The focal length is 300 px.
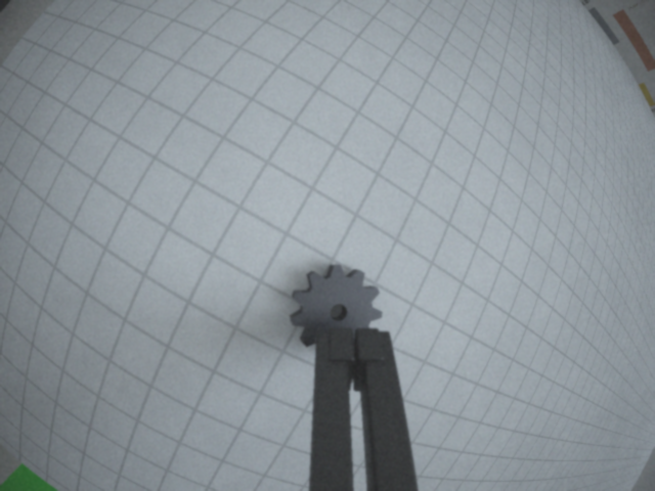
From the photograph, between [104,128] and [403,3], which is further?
[403,3]

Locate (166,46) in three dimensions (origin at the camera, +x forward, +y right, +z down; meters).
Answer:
(0.105, -0.076, -0.094)

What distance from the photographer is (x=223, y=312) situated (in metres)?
0.111

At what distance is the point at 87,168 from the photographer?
0.318 feet

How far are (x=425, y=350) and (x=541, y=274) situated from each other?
96 mm

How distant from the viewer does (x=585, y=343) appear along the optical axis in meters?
0.171

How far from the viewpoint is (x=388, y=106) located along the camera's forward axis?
0.130m

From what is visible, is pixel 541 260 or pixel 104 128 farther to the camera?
pixel 541 260

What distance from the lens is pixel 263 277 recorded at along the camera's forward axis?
115 mm

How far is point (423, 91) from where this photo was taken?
0.445 ft

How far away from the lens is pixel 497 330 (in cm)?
14.3

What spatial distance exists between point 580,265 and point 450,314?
134mm

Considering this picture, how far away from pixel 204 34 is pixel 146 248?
103mm

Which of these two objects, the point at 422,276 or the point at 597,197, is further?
the point at 597,197

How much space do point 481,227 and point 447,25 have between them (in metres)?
0.132

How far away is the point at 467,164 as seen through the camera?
0.140m

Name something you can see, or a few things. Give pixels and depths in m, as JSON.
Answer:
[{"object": "gear", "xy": [330, 296], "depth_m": 0.113}]

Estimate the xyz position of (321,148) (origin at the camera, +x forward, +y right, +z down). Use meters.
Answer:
(0.122, -0.002, -0.041)
